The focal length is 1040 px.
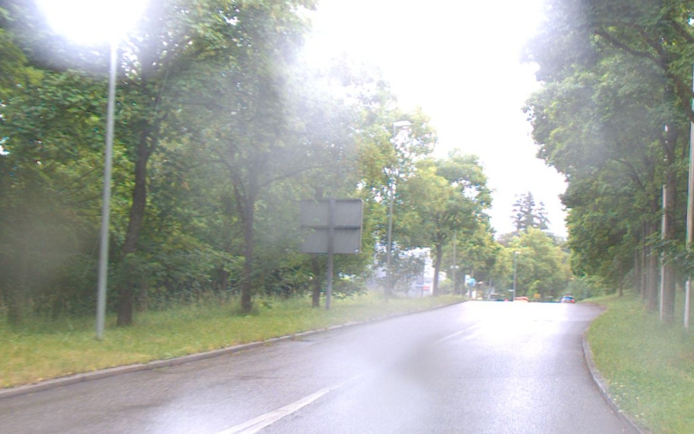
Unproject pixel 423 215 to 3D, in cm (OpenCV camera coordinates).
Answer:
(468, -9, 6418)

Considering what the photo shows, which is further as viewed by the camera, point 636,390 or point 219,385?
point 219,385

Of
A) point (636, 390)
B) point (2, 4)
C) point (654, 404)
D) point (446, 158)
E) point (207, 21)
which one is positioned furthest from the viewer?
point (446, 158)

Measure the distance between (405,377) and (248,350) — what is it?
21.7 ft

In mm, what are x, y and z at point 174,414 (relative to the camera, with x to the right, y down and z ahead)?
(-1831, 2003, 10919)

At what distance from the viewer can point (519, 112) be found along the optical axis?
121 feet

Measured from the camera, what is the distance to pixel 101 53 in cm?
2217

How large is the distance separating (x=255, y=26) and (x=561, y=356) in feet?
29.7

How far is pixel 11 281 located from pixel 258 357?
23.6 m

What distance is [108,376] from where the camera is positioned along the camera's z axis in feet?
49.0

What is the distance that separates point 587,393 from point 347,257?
32.1 metres

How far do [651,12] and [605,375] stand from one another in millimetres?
5190

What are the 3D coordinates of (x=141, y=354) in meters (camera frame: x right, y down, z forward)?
(-3.45, 2.20, 17.23)

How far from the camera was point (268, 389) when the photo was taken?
14034mm

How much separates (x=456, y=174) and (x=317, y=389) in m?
62.6

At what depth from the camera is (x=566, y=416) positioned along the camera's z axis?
1118 cm

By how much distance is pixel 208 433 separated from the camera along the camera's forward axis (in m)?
9.56

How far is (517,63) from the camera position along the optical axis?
60.9ft

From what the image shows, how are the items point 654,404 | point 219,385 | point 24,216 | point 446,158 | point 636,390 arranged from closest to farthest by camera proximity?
point 654,404
point 636,390
point 219,385
point 24,216
point 446,158

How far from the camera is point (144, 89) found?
2246 centimetres

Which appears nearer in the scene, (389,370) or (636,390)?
(636,390)

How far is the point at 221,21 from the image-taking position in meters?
21.1
